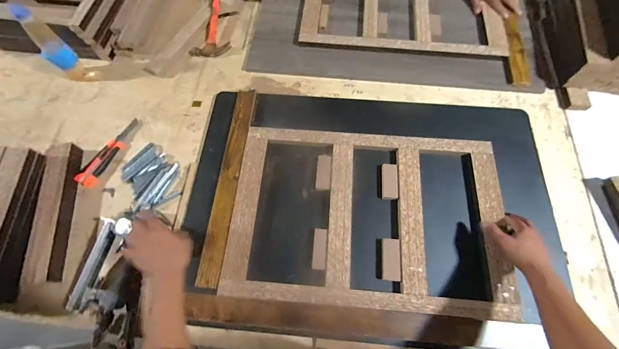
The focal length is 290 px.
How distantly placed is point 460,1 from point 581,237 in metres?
0.703

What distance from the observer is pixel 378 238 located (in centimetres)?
60.9

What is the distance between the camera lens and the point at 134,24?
0.834 metres

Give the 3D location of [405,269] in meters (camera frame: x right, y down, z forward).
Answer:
(0.190, 0.187, 0.561)

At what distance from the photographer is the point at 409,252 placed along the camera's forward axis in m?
0.572

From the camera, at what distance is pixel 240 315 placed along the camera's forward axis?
53.4cm

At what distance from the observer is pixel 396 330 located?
52.3cm

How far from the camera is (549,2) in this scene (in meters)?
0.845

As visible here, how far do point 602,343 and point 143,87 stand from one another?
3.381 feet

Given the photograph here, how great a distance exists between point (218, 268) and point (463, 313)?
1.550 feet

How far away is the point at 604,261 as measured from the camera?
600 millimetres

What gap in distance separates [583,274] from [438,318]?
0.349 m

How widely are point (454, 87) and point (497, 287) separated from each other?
1.630 feet

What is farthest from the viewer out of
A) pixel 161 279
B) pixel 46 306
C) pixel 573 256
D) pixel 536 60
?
pixel 536 60

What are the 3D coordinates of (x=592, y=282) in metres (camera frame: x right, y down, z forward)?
(0.584, 0.222, 0.590)

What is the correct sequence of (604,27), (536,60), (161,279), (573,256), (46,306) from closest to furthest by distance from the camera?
(161,279), (46,306), (573,256), (604,27), (536,60)

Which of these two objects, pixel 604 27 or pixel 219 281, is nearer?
pixel 219 281

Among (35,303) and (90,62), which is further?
(90,62)

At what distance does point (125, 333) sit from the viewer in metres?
0.540

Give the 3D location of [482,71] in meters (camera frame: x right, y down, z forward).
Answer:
(0.470, -0.280, 0.775)

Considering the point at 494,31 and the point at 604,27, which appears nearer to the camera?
the point at 604,27

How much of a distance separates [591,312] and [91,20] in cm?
135.0

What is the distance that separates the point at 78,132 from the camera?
2.408ft
